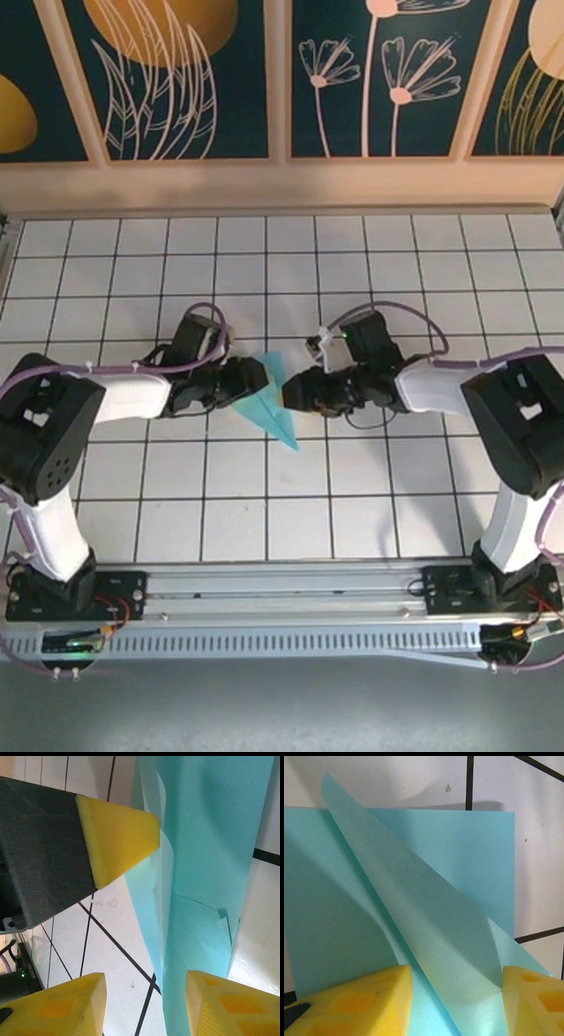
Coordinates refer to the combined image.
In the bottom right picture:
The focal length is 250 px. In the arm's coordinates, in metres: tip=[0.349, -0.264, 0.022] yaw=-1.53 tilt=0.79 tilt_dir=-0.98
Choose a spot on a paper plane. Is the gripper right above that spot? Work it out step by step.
Paper plane: pixel (440, 893)
Spot straight below the gripper: (455, 977)
Error right in the picture ≈ -0.008 m
Error up in the picture ≈ 0.033 m
Picture right, in the arm's axes = (cos(yaw), sin(yaw)) = (cos(-1.53), sin(-1.53)) = (0.041, -0.999)
Picture up, in the arm's axes = (-sin(yaw), cos(yaw)) = (0.999, 0.041)
Move = error right × picture right + error up × picture up = -0.008 × (0.041, -0.999) + 0.033 × (0.999, 0.041) = (0.033, 0.009) m
Goal = tip + move = (0.349, -0.264) + (0.033, 0.009) = (0.382, -0.255) m
Length of the move = √(0.033² + 0.009²) = 0.034 m
Lined up (within 0.02 m)? 0.034 ≥ 0.02, so no
